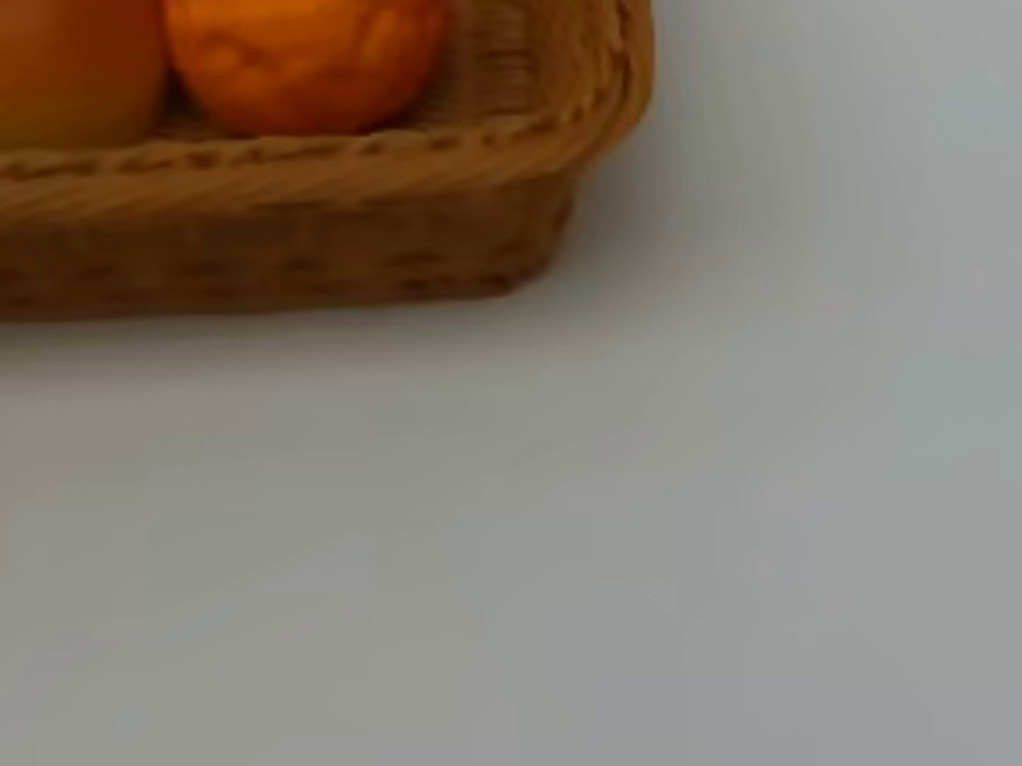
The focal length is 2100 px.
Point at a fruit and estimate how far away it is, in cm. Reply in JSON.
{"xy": [309, 5], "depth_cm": 51.4}
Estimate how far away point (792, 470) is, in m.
0.494
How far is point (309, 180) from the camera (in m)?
0.468
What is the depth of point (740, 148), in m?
0.572
